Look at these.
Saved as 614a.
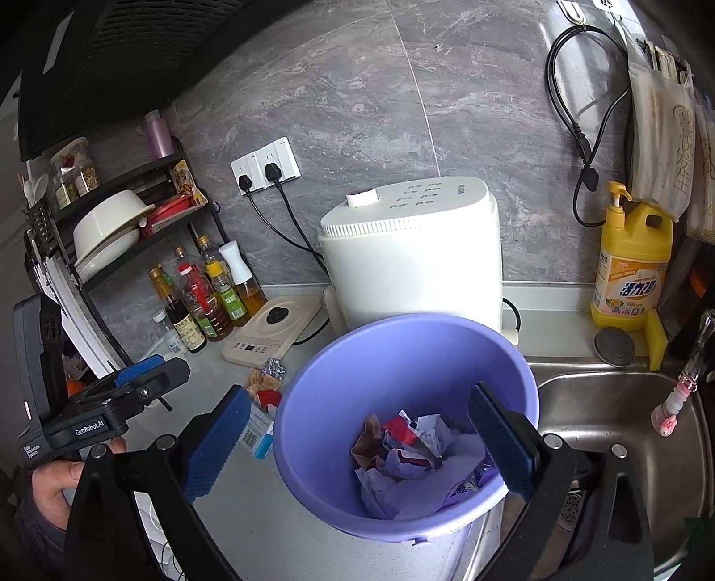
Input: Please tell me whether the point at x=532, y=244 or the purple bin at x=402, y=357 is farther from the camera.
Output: point at x=532, y=244
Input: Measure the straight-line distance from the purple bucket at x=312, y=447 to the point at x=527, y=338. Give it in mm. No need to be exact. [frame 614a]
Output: 372
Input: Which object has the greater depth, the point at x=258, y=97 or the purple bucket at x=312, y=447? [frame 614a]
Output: point at x=258, y=97
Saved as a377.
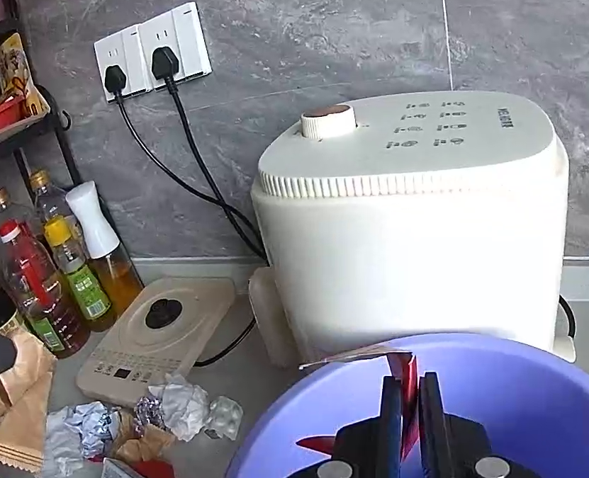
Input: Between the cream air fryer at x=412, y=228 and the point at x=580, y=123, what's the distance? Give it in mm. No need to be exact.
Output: 273
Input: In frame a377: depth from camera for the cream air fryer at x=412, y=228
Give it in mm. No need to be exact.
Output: 216
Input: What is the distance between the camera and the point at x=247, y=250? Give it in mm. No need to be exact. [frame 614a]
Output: 679
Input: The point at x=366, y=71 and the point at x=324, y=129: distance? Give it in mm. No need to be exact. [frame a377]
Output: 162
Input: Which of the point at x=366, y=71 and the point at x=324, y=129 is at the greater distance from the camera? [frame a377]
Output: point at x=366, y=71
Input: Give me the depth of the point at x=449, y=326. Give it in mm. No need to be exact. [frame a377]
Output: 235
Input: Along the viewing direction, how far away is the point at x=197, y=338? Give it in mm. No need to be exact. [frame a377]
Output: 515
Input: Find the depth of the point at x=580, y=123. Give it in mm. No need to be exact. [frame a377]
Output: 347
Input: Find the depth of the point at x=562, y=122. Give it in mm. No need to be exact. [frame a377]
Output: 355
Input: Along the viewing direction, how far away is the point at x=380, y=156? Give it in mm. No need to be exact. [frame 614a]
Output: 411
